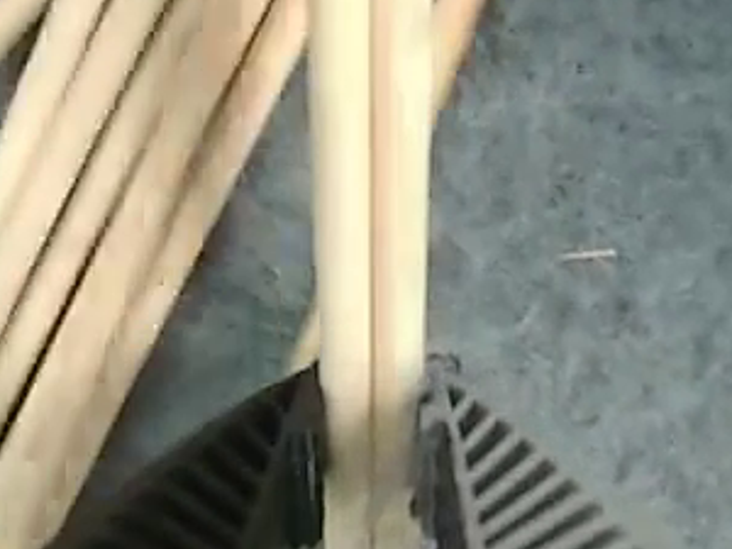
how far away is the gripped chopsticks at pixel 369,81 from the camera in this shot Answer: ~4.3 inches
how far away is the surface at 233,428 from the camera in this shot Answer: ~4.6 inches
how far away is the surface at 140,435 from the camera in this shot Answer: ~6.5 inches
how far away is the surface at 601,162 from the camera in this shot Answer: ~5.5 inches
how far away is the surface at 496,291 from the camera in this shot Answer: ~5.8 inches
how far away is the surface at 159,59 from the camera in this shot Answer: ~5.8 inches
